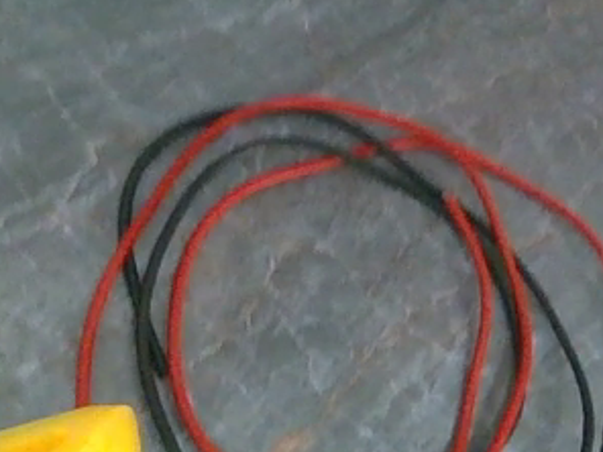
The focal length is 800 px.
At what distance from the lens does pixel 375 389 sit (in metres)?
0.23

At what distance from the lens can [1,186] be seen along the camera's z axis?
214 mm

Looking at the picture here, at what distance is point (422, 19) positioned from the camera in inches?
11.12

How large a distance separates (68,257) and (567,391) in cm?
15.4

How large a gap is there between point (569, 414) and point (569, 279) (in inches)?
1.73

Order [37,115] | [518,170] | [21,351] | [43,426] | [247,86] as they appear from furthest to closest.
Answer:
[518,170]
[247,86]
[37,115]
[21,351]
[43,426]

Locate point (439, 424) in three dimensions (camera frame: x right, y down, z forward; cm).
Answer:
(3.9, 5.6, 23.2)

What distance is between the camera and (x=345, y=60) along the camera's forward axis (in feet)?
0.87

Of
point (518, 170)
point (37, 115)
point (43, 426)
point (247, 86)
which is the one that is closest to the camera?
point (43, 426)

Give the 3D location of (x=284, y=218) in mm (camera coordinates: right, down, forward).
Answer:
(-5, -3, 238)

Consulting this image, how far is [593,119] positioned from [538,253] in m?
0.07

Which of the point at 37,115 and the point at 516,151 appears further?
the point at 516,151

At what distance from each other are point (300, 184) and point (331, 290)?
1.32 inches

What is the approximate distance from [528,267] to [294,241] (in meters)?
0.08

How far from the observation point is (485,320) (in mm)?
244

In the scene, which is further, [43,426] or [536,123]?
[536,123]

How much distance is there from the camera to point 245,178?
23.8cm

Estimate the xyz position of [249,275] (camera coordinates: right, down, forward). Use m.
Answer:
(-0.014, 0.013, 0.228)

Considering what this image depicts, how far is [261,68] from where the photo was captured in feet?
0.83

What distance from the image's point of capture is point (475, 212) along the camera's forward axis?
26.1cm

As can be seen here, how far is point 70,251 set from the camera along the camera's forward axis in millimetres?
214

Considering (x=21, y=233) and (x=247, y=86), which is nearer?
(x=21, y=233)

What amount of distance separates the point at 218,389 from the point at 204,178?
5.8cm
